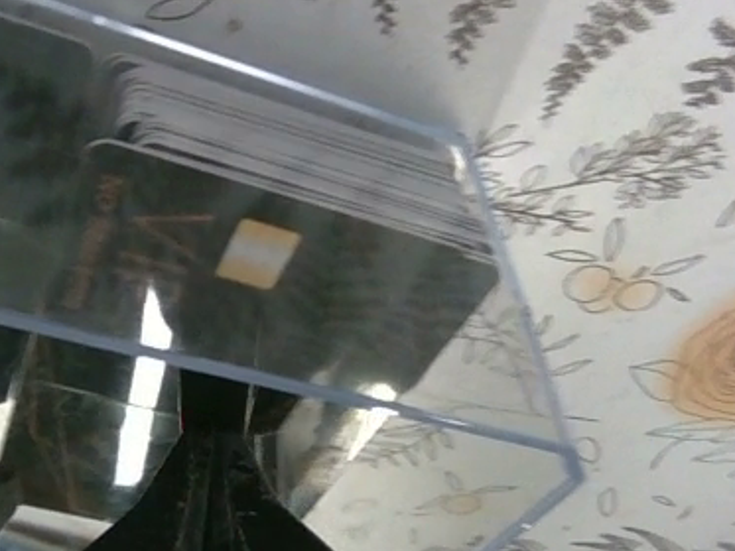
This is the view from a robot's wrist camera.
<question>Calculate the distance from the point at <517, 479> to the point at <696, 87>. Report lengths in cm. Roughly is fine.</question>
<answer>11 cm</answer>
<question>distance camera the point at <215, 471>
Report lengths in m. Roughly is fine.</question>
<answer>0.12 m</answer>
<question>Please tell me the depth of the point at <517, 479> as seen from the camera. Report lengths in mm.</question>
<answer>213 mm</answer>
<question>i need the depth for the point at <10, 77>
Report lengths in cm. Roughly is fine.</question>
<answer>12 cm</answer>
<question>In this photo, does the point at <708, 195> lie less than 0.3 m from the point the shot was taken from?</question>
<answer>yep</answer>
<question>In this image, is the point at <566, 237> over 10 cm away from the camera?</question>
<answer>yep</answer>
